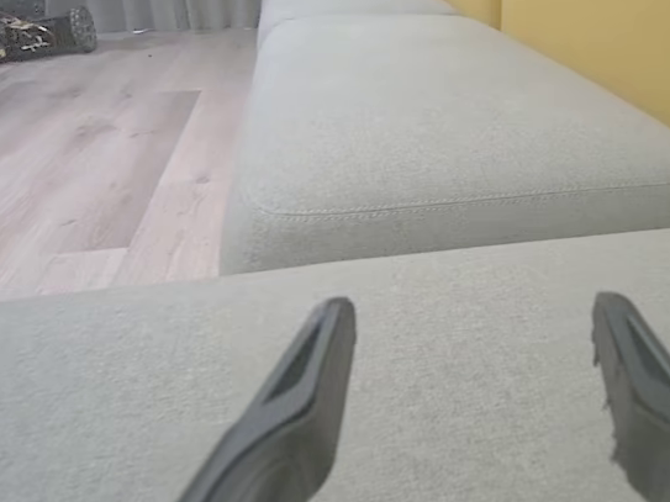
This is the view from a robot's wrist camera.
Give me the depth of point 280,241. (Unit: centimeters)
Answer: Roughly 59 centimeters from the viewpoint.
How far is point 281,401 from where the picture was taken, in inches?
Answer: Estimated at 3 inches.
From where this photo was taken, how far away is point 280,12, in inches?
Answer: About 68 inches.
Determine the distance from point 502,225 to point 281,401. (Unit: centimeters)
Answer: Around 53 centimeters, point to point.
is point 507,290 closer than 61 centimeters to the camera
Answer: yes
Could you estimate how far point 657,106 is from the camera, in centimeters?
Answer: 81 centimeters or so.
